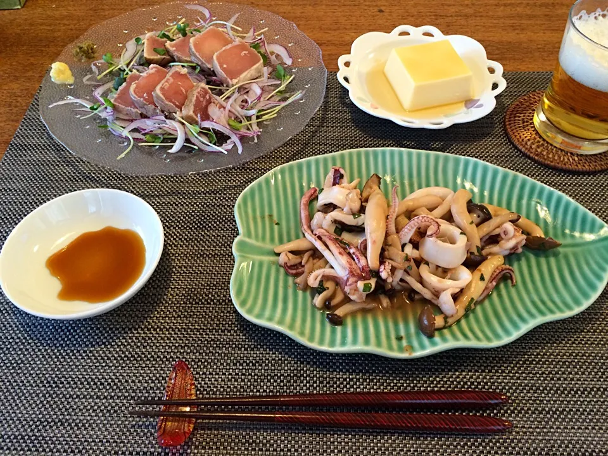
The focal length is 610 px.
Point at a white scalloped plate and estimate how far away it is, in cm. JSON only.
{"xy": [431, 118], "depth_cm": 50.2}
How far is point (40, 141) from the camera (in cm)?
51.8
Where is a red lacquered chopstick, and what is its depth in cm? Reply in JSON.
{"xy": [356, 420], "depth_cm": 35.3}
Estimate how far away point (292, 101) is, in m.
0.524
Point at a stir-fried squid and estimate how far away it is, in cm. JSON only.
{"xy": [403, 247], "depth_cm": 40.2}
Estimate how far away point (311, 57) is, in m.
0.561
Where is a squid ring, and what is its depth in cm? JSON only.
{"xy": [443, 283], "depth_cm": 38.3}
